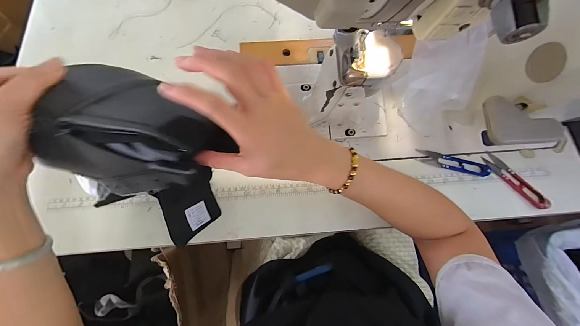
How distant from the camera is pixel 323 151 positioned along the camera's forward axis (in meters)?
0.254

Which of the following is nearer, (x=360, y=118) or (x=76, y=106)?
(x=76, y=106)

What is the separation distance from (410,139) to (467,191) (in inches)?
4.80

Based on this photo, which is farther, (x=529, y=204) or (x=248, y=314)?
(x=248, y=314)

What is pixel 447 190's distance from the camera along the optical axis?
41.1 cm

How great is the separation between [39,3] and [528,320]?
0.859 meters

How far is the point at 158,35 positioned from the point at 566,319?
2.938 ft

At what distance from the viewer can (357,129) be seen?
0.427 metres

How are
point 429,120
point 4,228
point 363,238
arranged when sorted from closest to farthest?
1. point 4,228
2. point 429,120
3. point 363,238

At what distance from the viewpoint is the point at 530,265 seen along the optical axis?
1.673 ft

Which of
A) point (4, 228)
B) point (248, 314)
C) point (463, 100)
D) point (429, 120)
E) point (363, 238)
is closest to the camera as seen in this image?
point (4, 228)

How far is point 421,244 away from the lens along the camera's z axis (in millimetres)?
333

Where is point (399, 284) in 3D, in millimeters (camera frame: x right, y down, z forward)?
(217, 242, 503)

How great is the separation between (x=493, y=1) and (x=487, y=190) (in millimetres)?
370

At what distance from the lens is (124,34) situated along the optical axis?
1.581 feet

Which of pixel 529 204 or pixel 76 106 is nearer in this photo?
pixel 76 106

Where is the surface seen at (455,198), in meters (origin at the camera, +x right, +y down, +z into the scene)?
(0.270, 0.059, 0.413)

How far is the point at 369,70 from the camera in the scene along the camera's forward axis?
0.871 ft

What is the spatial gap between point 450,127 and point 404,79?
11.6 cm

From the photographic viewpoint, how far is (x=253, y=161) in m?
0.226

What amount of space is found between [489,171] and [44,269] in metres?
0.597

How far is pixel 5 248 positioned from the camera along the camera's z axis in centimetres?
22.0

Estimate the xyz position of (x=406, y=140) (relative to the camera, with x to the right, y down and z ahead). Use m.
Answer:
(0.198, -0.039, 0.430)
